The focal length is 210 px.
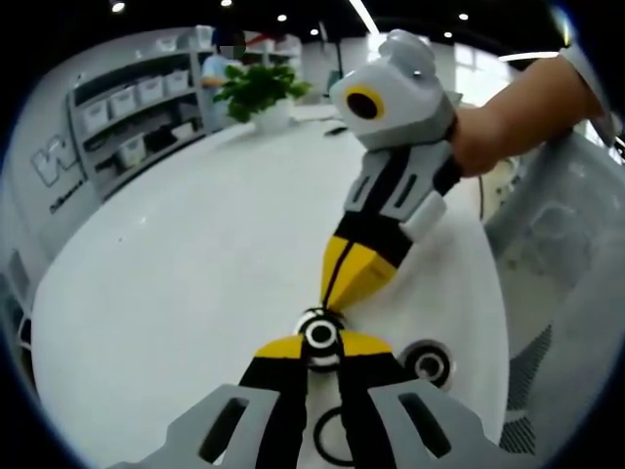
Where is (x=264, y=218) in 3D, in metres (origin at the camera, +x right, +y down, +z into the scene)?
(-0.069, -0.028, 0.262)

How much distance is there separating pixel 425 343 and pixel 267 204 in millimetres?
256

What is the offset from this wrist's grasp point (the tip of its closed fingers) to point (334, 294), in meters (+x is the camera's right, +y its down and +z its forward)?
(0.007, -0.024, 0.012)

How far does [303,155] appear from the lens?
0.43 m

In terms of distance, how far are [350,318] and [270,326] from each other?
6.2 cm

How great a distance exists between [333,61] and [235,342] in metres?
5.10

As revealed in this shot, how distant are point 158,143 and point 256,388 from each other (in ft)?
8.21

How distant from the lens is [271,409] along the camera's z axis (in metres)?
0.05

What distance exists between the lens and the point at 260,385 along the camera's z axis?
0.06m

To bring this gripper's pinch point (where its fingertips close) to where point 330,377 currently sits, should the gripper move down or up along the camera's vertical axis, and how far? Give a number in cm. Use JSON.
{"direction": "down", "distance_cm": 3.3}

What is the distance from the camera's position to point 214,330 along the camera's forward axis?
0.15 meters

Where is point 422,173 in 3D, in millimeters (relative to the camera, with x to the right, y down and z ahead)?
(61, -39, 106)

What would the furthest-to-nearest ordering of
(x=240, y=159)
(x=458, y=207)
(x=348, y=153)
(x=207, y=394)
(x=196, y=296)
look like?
(x=240, y=159)
(x=348, y=153)
(x=458, y=207)
(x=196, y=296)
(x=207, y=394)

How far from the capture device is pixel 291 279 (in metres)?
0.18

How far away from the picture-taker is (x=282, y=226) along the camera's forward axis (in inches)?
9.62

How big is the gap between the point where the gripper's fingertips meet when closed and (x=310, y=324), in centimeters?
1.3

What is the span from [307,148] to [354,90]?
40.4cm

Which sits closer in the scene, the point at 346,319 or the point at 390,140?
the point at 390,140

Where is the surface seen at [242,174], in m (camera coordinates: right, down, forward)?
(-0.155, -0.136, 0.395)

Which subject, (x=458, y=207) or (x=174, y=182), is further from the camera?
(x=174, y=182)

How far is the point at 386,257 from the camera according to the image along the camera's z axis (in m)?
0.11

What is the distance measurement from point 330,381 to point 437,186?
0.14m

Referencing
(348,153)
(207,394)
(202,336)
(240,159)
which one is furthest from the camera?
(240,159)

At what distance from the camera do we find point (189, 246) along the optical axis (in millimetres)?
234

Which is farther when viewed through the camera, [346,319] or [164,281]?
[164,281]

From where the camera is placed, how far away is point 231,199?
0.32m

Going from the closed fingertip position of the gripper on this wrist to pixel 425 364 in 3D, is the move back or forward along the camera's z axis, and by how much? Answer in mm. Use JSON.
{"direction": "back", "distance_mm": 19}
